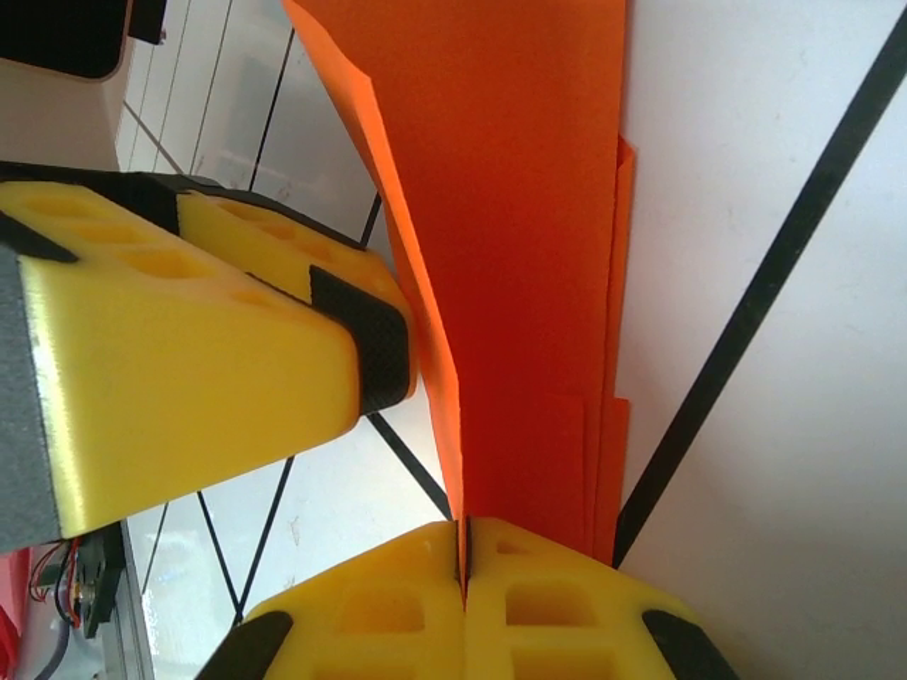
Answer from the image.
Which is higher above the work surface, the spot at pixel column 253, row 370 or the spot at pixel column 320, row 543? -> spot at pixel column 253, row 370
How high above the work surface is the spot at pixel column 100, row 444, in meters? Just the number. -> 0.064
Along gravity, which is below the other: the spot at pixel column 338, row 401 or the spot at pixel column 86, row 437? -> spot at pixel column 338, row 401
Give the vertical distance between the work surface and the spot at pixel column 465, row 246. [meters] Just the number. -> 0.016
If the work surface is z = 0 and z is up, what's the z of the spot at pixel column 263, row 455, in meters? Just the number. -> 0.045
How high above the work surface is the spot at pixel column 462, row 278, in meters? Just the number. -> 0.016
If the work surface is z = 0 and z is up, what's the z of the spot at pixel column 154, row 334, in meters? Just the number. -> 0.060
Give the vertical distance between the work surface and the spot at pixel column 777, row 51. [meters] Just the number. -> 0.000
